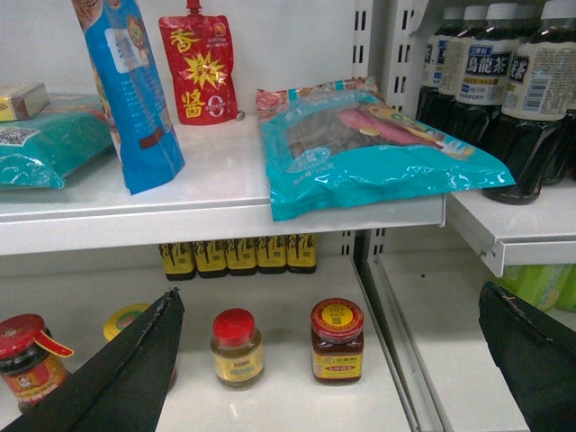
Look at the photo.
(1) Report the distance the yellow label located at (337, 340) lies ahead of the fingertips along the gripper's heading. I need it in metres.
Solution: 0.243 metres
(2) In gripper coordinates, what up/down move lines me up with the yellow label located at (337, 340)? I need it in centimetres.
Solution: down by 28.8 centimetres
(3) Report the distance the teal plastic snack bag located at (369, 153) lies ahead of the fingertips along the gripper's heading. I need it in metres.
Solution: 0.228 metres
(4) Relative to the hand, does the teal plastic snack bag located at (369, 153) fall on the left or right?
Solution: right
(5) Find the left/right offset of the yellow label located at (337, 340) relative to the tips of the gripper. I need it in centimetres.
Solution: right by 4.8 centimetres
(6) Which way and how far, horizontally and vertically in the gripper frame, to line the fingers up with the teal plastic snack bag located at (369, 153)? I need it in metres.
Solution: right by 0.058 metres and down by 0.036 metres
